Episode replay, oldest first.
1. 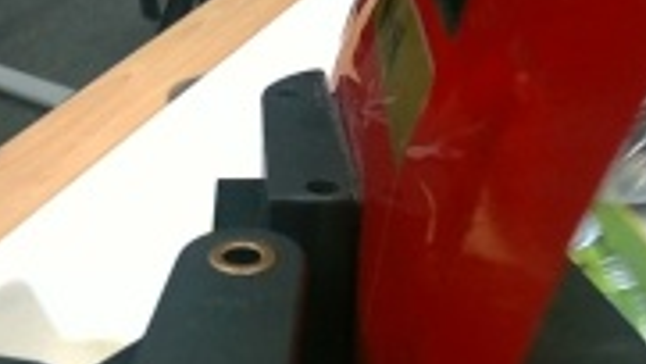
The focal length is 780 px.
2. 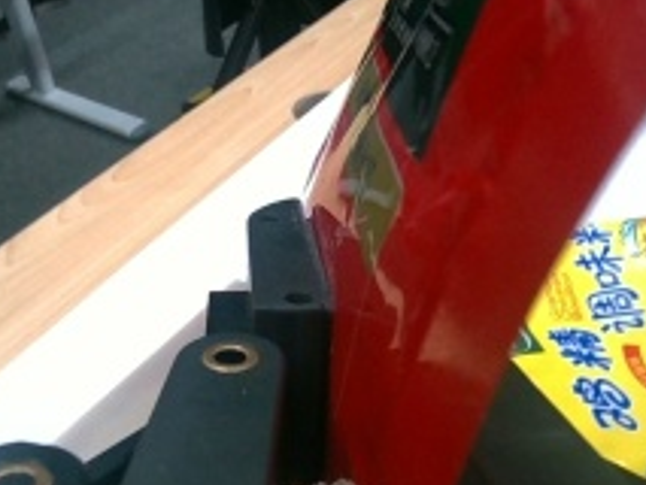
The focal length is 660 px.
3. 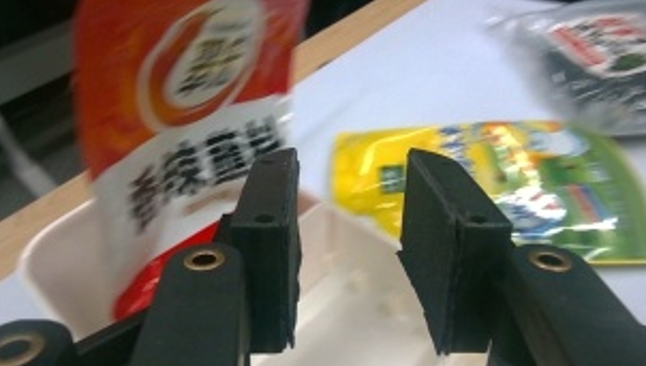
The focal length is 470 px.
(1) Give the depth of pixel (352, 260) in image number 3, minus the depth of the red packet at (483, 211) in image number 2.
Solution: 214 millimetres
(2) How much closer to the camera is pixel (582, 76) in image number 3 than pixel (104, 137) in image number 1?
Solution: 114 millimetres
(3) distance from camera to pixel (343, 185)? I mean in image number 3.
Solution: 335 millimetres
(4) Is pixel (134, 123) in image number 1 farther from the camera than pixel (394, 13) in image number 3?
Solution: nope
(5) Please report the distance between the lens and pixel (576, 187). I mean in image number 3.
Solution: 297 millimetres
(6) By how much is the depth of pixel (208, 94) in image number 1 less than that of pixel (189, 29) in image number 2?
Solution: 1539 millimetres
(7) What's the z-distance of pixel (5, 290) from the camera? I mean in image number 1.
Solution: 375 millimetres
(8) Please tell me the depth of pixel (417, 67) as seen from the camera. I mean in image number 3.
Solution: 484 millimetres
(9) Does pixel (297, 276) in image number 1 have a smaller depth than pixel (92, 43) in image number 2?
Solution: yep
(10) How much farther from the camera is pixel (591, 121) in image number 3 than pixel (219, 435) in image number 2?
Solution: 295 millimetres
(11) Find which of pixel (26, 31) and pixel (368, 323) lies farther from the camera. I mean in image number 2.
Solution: pixel (26, 31)
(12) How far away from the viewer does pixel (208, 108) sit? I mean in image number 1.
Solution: 497 millimetres
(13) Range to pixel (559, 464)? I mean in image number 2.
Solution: 63 millimetres
